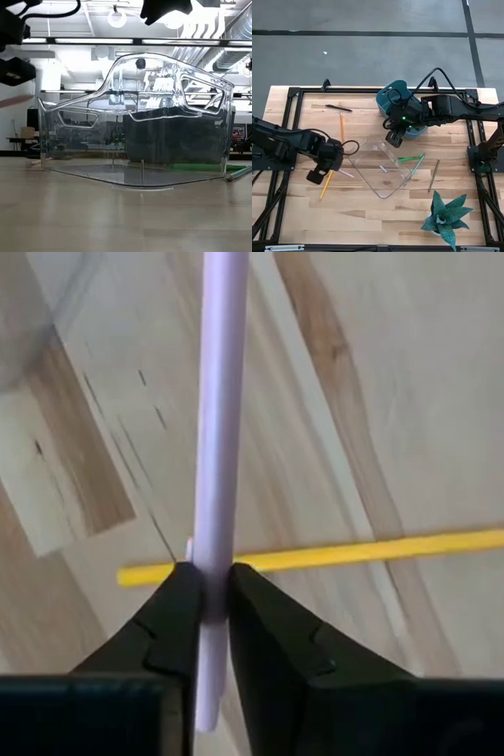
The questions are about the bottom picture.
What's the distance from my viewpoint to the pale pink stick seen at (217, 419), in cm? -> 9.3 centimeters, roughly.
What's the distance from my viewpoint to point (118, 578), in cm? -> 18.0 centimeters, roughly.
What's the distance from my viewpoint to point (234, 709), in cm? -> 19.7 centimeters, roughly.
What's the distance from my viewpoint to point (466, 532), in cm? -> 20.7 centimeters, roughly.
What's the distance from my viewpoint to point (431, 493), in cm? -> 20.2 centimeters, roughly.
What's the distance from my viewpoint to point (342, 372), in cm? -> 18.9 centimeters, roughly.
